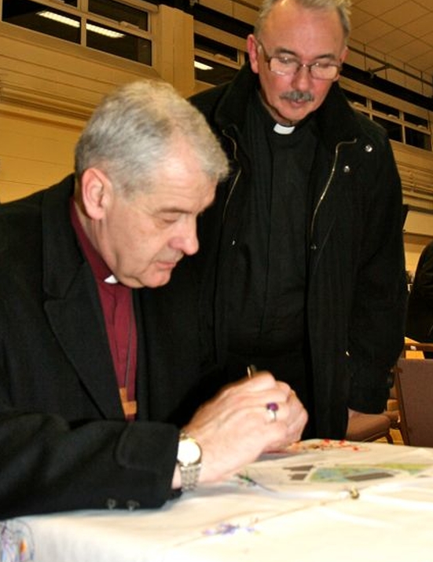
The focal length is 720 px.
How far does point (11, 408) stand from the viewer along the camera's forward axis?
3.74ft

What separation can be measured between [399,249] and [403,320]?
23cm

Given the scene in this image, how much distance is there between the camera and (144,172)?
1284mm

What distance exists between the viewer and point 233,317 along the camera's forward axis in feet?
6.59

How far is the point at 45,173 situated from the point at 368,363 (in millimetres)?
5796

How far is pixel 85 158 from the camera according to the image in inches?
52.6

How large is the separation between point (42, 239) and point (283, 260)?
845 mm

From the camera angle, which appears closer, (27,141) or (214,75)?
(27,141)

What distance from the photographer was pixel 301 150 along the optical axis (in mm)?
2135

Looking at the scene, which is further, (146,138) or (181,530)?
(146,138)

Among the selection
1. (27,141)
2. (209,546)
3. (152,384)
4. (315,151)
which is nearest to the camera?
(209,546)

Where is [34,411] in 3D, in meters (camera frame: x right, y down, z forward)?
(-0.31, 0.22, 1.24)

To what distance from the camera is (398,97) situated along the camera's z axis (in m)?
12.9

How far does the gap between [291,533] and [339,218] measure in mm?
1302

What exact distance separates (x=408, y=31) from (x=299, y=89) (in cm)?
1030

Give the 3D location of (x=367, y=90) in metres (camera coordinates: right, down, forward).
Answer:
(2.52, -3.18, 12.12)

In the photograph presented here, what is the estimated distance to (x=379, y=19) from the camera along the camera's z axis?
35.0ft

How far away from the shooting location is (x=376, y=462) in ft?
4.40

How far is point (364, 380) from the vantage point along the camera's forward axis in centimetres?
223

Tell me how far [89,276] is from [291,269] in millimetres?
831

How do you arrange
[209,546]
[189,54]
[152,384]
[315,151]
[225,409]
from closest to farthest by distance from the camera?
[209,546]
[225,409]
[152,384]
[315,151]
[189,54]

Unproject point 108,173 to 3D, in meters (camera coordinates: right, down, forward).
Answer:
(-0.20, -0.19, 1.30)
